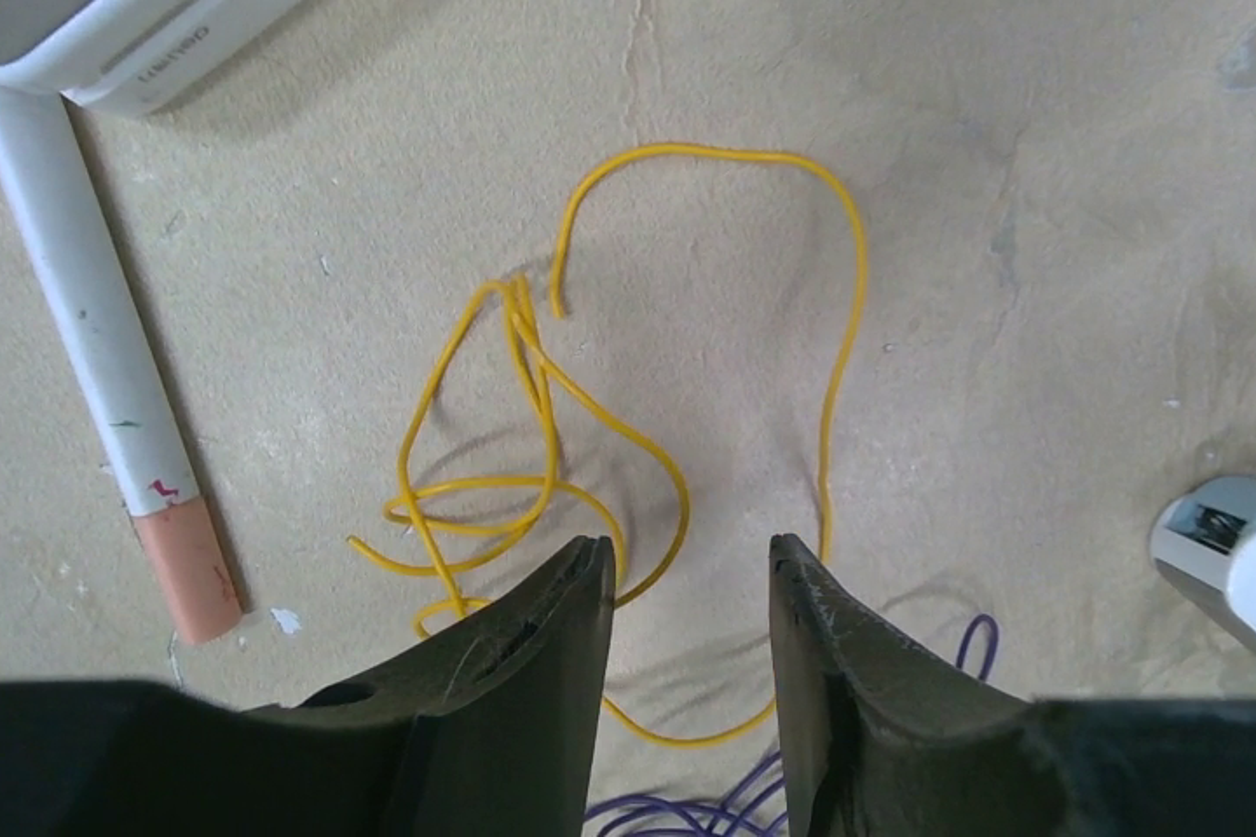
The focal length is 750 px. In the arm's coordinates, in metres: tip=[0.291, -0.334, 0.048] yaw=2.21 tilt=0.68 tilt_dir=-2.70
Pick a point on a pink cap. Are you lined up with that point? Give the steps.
Pink cap: pixel (175, 532)
Where the gripper would land if lowered vertically: (674, 508)
Error right in the picture ≈ -0.104 m
Error up in the picture ≈ 0.001 m
Picture right, in the arm's axes = (cos(yaw), sin(yaw)) = (cos(2.21), sin(2.21)) = (-0.597, 0.803)
Picture up, in the arm's axes = (-sin(yaw), cos(yaw)) = (-0.803, -0.597)
Move = error right × picture right + error up × picture up = -0.104 × (-0.597, 0.803) + 0.001 × (-0.803, -0.597) = (0.061, -0.084) m
New position = tip + move = (0.291, -0.334) + (0.061, -0.084) = (0.352, -0.418) m
Distance to move = √(0.061² + (-0.084)²) = 0.104 m
Lined up (within 0.02 m)? 0.104 ≥ 0.02, so no
